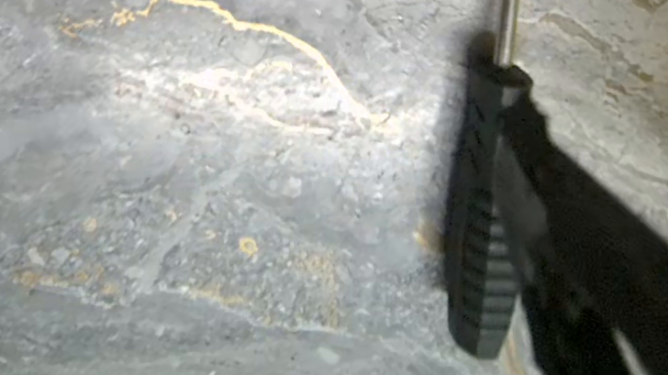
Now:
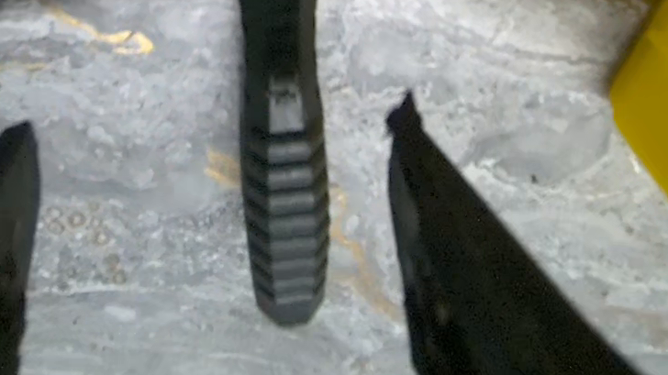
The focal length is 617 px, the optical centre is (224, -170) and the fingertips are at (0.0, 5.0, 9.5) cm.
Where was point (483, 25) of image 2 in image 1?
[613, 147]
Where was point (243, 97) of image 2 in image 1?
[453, 177]
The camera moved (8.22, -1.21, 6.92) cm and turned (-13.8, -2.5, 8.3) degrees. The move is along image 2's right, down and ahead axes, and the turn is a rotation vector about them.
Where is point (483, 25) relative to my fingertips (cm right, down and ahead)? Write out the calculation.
Match in image 1: (613, 147)
Lens distortion: small
With the camera's turn undone = (613, 147) rotated by (13.8, 2.5, -8.3) degrees = (649, -73)
Parallax in x = 649 − 483 = 166 px
Pixels from centre = 649 − 224 = 425 px
Depth = (focal length × move right − pixels from centre × move ahead) / parallax = (617 × 8.22 − 425 × 6.92) / 166 = (5071.74 − 2941) / 166 = 2130.74 / 166 = 12.8 cm
Right of the camera ≈ 5.4 cm
Down from the camera ≈ 3.8 cm
From the fingertips = (right, down, depth) − fingertips = (5.4, 3.8, 12.8) − (0.0, 5.0, 9.5) = (5.4, -1.2, 3.3) cm
Would closing now pinch that exact spot? no
